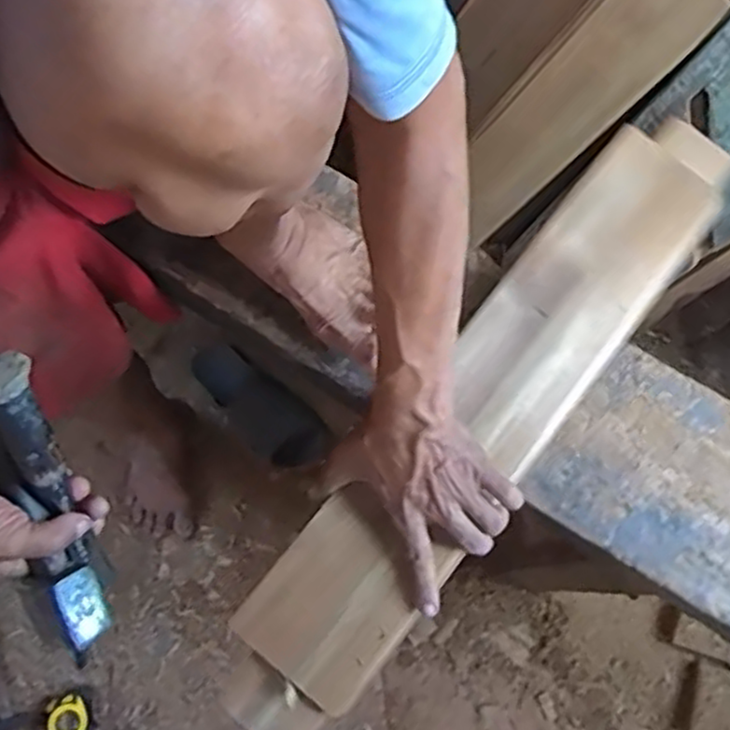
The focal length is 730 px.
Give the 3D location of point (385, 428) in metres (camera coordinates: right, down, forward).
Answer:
(0.015, 0.048, 0.552)

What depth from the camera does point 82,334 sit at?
0.698 m

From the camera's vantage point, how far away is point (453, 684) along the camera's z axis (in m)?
1.173

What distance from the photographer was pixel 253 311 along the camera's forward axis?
68.1 cm

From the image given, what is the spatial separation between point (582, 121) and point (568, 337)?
0.311 metres

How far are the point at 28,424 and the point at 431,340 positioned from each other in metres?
0.290

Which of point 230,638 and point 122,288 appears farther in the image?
point 230,638

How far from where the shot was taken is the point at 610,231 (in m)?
0.672

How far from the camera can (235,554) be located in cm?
124.7

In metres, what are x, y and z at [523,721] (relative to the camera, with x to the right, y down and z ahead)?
(0.247, 0.554, 1.158)

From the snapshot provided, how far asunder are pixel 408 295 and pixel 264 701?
1.126ft

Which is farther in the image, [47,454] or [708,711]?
[708,711]

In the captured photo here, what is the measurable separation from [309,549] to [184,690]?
2.336ft

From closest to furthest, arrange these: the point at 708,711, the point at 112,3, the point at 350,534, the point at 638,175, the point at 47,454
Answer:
1. the point at 112,3
2. the point at 47,454
3. the point at 350,534
4. the point at 638,175
5. the point at 708,711

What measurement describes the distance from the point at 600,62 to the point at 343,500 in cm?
55.1

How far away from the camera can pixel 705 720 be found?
3.623 ft

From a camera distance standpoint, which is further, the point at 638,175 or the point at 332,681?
the point at 638,175

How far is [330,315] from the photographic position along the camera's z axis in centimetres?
64.4

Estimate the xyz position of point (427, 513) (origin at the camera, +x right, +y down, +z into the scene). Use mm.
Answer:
(49, 117, 583)

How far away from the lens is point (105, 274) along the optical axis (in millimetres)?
649

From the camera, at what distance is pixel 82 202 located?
1.710 feet

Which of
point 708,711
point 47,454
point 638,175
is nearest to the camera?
point 47,454
